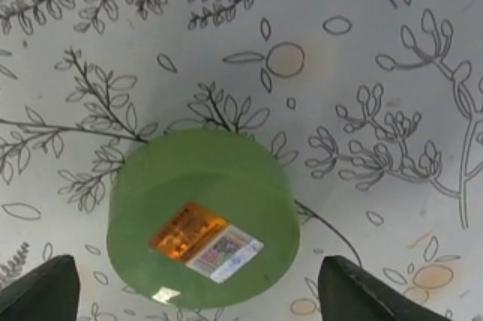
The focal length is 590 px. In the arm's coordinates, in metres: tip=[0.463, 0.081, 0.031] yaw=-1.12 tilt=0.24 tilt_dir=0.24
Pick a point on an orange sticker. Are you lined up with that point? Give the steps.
Orange sticker: pixel (192, 228)
Where the gripper would land: (193, 260)
Error right in the picture ≈ 0.000 m
Error up in the picture ≈ 0.011 m
Picture right, in the arm's axes = (cos(yaw), sin(yaw)) = (cos(-1.12), sin(-1.12)) = (0.436, -0.900)
Picture up, in the arm's axes = (-sin(yaw), cos(yaw)) = (0.900, 0.436)
Move = error right × picture right + error up × picture up = 0.000 × (0.436, -0.900) + 0.011 × (0.900, 0.436) = (0.010, 0.005) m
New position = tip + move = (0.463, 0.081) + (0.010, 0.005) = (0.473, 0.086) m
Distance to move = √(0.010² + 0.005²) = 0.011 m
Lined up (within 0.02 m)? 0.011 < 0.02, so yes
